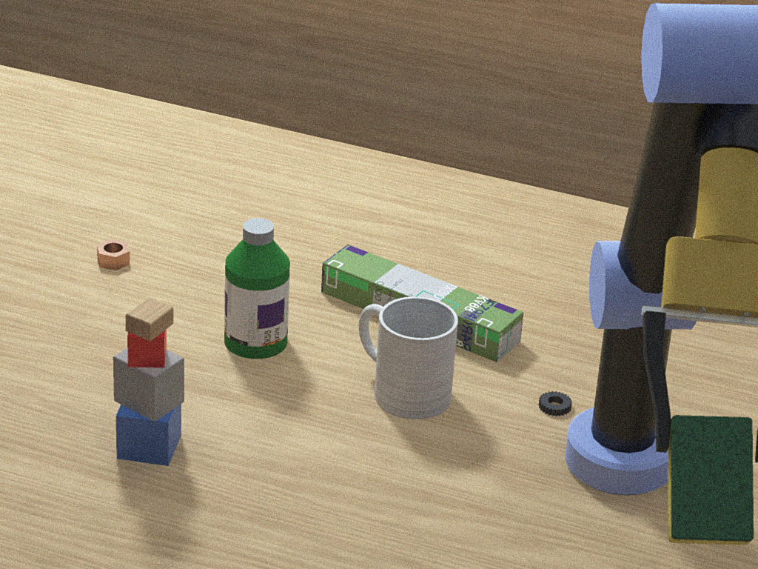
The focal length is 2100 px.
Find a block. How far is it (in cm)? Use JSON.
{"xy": [147, 436], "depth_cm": 191.2}
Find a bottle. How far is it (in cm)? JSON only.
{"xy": [257, 293], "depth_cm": 203.8}
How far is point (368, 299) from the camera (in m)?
2.155
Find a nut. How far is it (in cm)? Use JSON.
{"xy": [113, 254], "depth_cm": 219.9}
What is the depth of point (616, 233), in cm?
232.2
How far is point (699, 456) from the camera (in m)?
1.591
